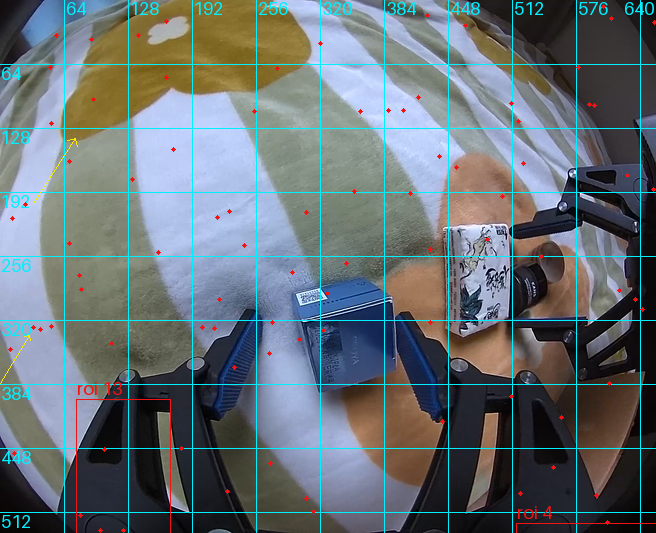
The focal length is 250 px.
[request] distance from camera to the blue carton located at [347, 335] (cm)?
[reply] 9 centimetres
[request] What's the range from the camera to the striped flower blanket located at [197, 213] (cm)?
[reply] 10 centimetres
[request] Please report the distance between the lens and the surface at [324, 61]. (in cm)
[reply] 15 centimetres
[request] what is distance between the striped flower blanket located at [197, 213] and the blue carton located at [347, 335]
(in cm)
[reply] 8 centimetres
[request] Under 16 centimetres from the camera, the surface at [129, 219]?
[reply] yes
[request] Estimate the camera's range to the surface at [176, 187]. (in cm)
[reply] 10 centimetres
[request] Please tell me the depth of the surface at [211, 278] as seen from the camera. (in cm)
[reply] 10 centimetres
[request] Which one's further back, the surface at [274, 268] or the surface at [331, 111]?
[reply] the surface at [331, 111]
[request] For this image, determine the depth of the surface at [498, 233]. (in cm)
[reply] 12 centimetres
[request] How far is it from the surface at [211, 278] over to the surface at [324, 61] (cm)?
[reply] 18 centimetres
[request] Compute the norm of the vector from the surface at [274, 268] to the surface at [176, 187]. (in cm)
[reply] 6 centimetres
